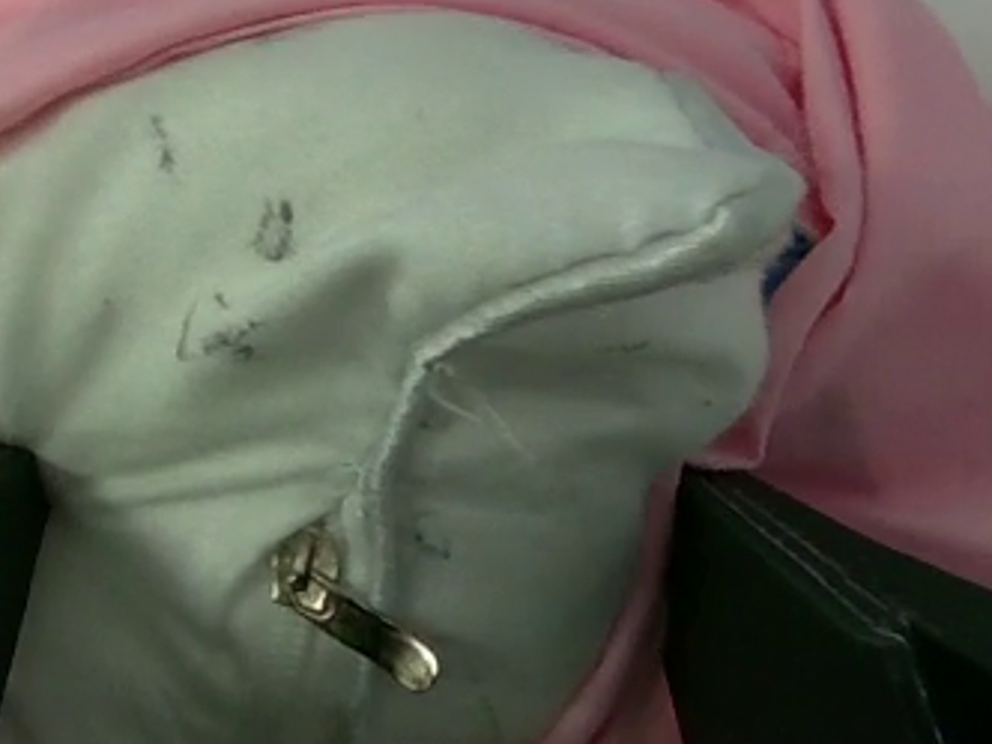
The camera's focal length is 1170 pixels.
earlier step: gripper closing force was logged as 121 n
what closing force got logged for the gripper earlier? the logged closing force was 121 n.
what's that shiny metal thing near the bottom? it's a zipper slider with its pull tab.
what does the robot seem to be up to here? handling some soft fabric items
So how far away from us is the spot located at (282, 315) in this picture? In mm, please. about 109 millimeters
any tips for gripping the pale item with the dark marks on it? grip gently, don't snag the loose threads
